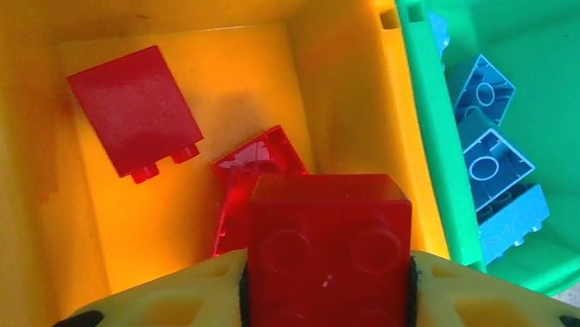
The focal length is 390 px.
TCP lateral offset to the orange-yellow bin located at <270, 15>	Left by 1 inch.
TCP lateral offset to the red lego located at <128, 96>	Left by 3 inches.
the red lego located at <128, 96> ahead of fingertips along the gripper's pointing direction	2 inches.
remaining TCP advance to the orange-yellow bin	4 inches.
Cam-frame fingertip up/down to face the orange-yellow bin	Up.
